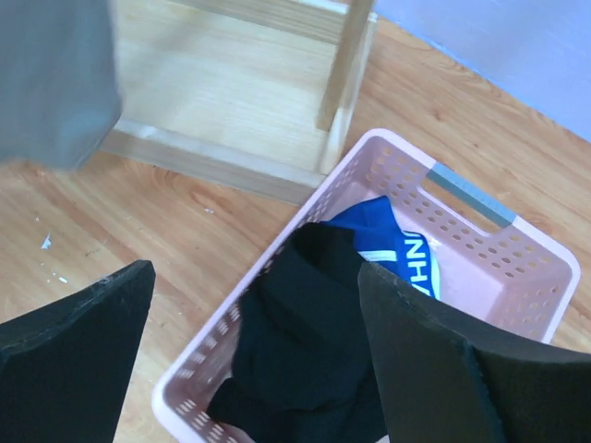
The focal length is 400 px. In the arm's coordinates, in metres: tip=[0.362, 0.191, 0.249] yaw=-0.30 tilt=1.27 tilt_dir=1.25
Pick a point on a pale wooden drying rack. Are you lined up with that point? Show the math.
Pale wooden drying rack: pixel (241, 69)
Going straight down, the gripper lands at: (251, 328)
Error right in the picture: about -0.018 m
Error up in the picture: about 0.309 m
Picture right, in the arm's axes = (cos(yaw), sin(yaw)) = (cos(-0.30), sin(-0.30)) = (0.955, -0.296)
Picture up, in the arm's axes = (-sin(yaw), cos(yaw)) = (0.296, 0.955)
Move = error right * picture right + error up * picture up = -0.018 * (0.955, -0.296) + 0.309 * (0.296, 0.955) = (0.074, 0.300) m
New position = tip + move = (0.362, 0.191) + (0.074, 0.300) = (0.436, 0.491) m
Distance to move = sqrt(0.074^2 + 0.300^2) = 0.309 m
Lined up (within 0.02 m)? 0.309 >= 0.02, so no
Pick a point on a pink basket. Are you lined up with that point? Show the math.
Pink basket: pixel (510, 272)
Going straight down, the gripper lands at: (251, 328)
Error right in the picture: about 0.241 m
Error up in the picture: about 0.060 m
Picture right, in the arm's axes = (cos(yaw), sin(yaw)) = (cos(-0.30), sin(-0.30)) = (0.955, -0.296)
Picture up, in the arm's axes = (-sin(yaw), cos(yaw)) = (0.296, 0.955)
Move = error right * picture right + error up * picture up = 0.241 * (0.955, -0.296) + 0.060 * (0.296, 0.955) = (0.248, -0.014) m
New position = tip + move = (0.362, 0.191) + (0.248, -0.014) = (0.610, 0.177) m
Distance to move = sqrt(0.248^2 + (-0.014)^2) = 0.248 m
Lined up (within 0.02 m)? 0.248 >= 0.02, so no
